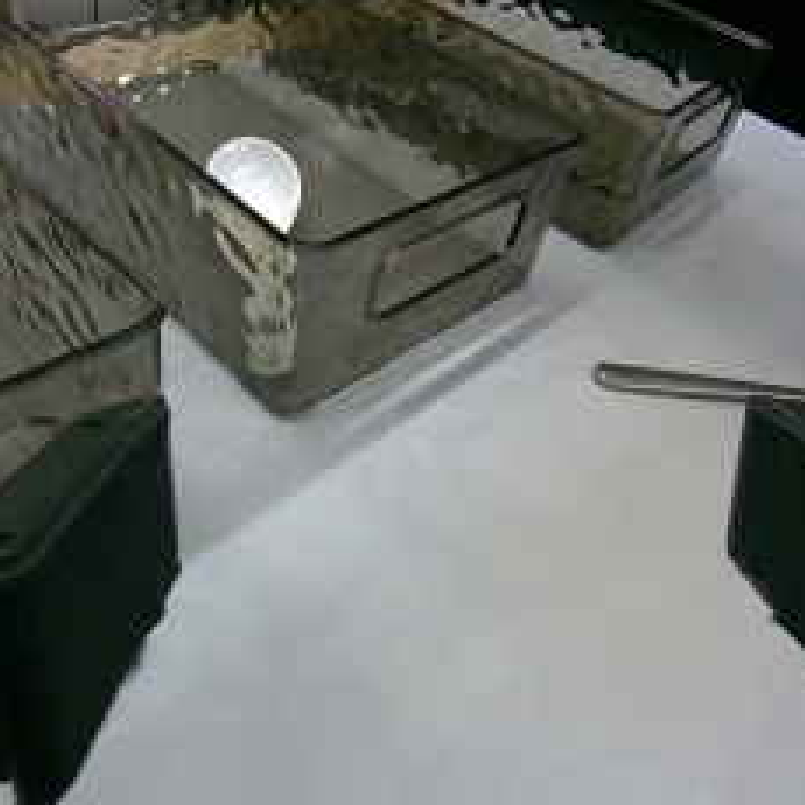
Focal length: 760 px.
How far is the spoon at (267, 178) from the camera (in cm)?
36.4
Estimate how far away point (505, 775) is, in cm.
20.1
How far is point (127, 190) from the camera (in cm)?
28.0
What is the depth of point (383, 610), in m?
0.228
